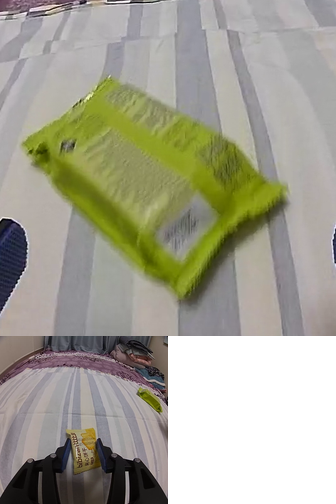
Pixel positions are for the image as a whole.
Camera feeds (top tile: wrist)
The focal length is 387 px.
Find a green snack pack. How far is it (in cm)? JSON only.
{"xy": [146, 183], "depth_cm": 18.4}
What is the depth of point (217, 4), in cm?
49.3
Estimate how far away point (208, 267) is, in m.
0.187
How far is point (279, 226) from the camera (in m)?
0.197
